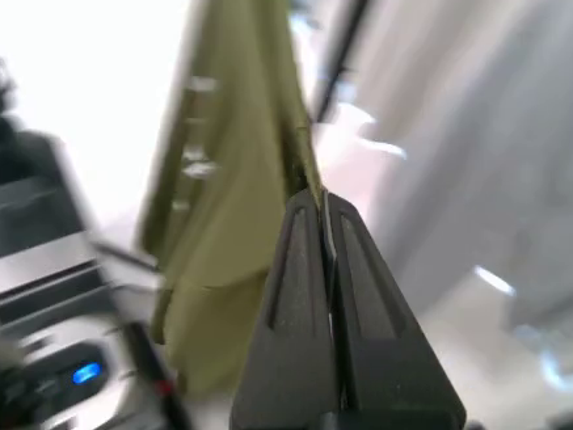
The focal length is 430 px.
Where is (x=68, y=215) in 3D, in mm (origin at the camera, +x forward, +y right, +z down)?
(606, -314, 1)

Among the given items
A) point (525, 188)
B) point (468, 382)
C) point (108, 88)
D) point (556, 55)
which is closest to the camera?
point (556, 55)

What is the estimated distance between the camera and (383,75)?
58.88 inches

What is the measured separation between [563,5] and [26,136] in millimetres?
673

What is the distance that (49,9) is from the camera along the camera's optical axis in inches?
64.32

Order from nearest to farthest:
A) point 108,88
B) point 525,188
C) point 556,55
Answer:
point 556,55, point 525,188, point 108,88

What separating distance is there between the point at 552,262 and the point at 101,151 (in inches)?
47.29

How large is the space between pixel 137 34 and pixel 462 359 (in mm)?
1619

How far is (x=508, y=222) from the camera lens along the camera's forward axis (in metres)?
0.595

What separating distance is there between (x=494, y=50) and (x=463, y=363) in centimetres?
94.0

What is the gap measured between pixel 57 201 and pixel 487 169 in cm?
59.8

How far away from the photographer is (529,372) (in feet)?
3.846

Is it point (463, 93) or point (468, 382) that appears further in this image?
point (468, 382)

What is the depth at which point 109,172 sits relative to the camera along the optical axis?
4.117 feet

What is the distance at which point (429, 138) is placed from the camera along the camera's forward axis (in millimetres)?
546

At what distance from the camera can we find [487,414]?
1077 mm

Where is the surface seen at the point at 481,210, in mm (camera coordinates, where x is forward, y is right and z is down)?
(589, 271, -7)

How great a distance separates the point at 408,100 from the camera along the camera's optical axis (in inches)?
57.95

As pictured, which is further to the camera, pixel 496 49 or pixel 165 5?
pixel 165 5

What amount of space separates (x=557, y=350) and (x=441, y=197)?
0.912m

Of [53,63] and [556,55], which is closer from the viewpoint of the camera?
[556,55]

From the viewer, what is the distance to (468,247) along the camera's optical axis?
65.1 cm

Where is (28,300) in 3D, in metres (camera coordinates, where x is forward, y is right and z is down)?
(0.513, -0.317, 0.105)
